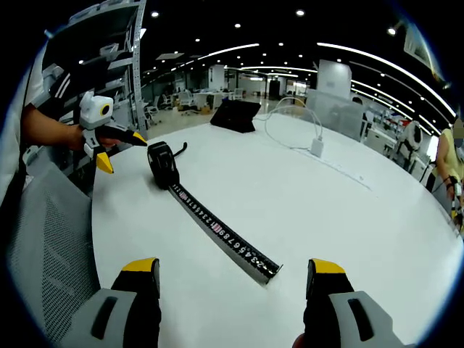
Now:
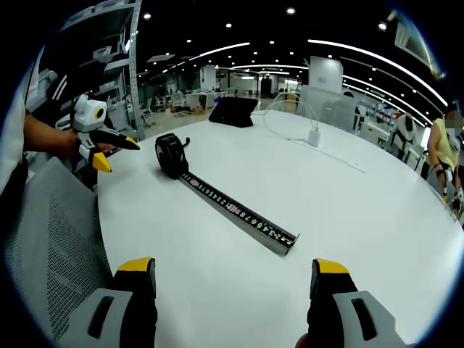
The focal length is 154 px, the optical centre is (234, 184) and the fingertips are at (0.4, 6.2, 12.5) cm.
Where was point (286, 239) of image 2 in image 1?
[268, 268]
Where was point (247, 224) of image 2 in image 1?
[229, 248]
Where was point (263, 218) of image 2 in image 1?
[247, 243]
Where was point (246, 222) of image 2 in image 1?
[228, 246]
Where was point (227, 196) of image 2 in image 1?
[212, 215]
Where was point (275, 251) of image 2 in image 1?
[256, 278]
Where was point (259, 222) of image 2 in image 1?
[243, 247]
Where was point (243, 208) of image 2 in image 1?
[227, 229]
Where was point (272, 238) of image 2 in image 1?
[254, 265]
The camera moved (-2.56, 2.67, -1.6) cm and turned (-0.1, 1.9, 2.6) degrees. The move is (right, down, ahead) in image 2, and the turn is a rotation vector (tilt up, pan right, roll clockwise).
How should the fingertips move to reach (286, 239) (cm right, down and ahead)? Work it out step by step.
Same point in image 1: (268, 268)
Lens distortion: too large to triangulate
Estimated depth: about 17.2 cm
Right of the camera: about 6.3 cm
Down from the camera: about 6.8 cm
From the fingertips = (right, down, depth) - fingertips = (6.3, 6.8, 17.2) - (0.4, 6.2, 12.5) = (5.9, 0.6, 4.7) cm
Between the fingers? no
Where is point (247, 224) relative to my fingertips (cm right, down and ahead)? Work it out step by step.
Same point in image 1: (229, 248)
Lens distortion: too large to triangulate
Estimated depth: about 19.9 cm
Right of the camera: about 1.8 cm
Down from the camera: about 5.4 cm
From the fingertips = (right, down, depth) - fingertips = (1.8, 5.4, 19.9) - (0.4, 6.2, 12.5) = (1.4, -0.8, 7.4) cm
Between the fingers? no
